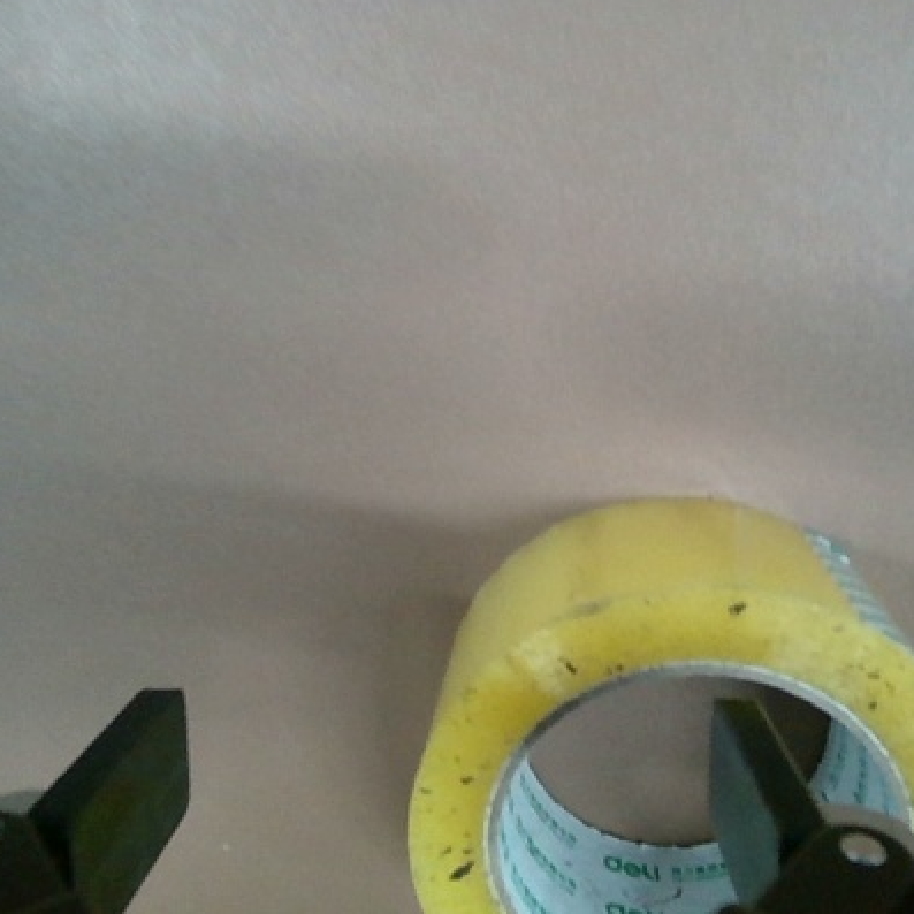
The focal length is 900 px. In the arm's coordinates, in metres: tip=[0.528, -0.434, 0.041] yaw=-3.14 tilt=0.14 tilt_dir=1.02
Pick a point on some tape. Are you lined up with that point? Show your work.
Tape: at (661, 588)
Going straight down, the gripper lands at: (450, 745)
Error right in the image ≈ 0.037 m
Error up in the image ≈ 0.032 m
Image right, in the arm's axes = (cos(yaw), sin(yaw)) = (cos(-3.14), sin(-3.14)) = (-1.000, -0.002)
Image up, in the arm's axes = (-sin(yaw), cos(yaw)) = (0.002, -1.000)
Move = error right × image right + error up × image up = 0.037 × (-1.000, -0.002) + 0.032 × (0.002, -1.000) = (-0.037, -0.032) m
Goal = tip + move = (0.528, -0.434) + (-0.037, -0.032) = (0.491, -0.466) m
Length of the move = √((-0.037)² + (-0.032)²) = 0.049 m
Lined up (within 0.02 m)? 0.049 ≥ 0.02, so no
